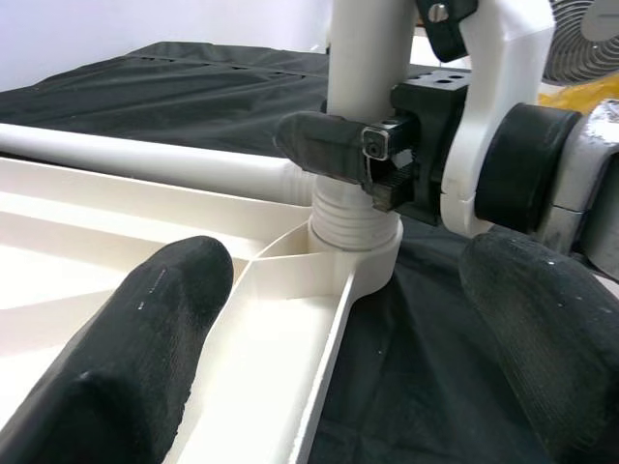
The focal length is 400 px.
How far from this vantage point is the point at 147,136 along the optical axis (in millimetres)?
377

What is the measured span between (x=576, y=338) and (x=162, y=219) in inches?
9.97

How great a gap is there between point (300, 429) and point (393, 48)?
160mm

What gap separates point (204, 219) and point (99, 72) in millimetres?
408

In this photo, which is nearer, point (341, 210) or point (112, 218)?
point (341, 210)

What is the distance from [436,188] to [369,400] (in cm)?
10.5

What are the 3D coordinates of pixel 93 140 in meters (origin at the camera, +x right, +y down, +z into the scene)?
(-0.180, -0.068, 0.318)

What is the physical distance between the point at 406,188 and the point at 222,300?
10.2 centimetres

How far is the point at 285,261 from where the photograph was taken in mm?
211

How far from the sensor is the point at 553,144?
12.9cm

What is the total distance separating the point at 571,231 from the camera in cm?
13.0

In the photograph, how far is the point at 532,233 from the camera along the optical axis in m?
0.141

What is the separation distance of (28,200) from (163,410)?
291 millimetres

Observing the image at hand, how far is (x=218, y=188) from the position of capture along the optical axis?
279mm

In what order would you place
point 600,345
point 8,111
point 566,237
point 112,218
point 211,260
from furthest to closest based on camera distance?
1. point 8,111
2. point 112,218
3. point 566,237
4. point 211,260
5. point 600,345

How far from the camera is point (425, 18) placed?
0.142 m

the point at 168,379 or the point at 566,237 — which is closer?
the point at 168,379

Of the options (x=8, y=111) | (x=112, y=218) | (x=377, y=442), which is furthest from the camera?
(x=8, y=111)

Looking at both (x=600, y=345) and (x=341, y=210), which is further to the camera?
(x=341, y=210)

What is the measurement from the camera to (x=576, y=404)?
2.41 inches

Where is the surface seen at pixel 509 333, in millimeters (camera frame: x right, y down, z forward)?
(41, 23, 78)

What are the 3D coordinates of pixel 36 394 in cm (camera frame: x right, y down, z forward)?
(-4.0, 2.5, 5.6)

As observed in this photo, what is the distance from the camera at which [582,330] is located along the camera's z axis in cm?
6.2
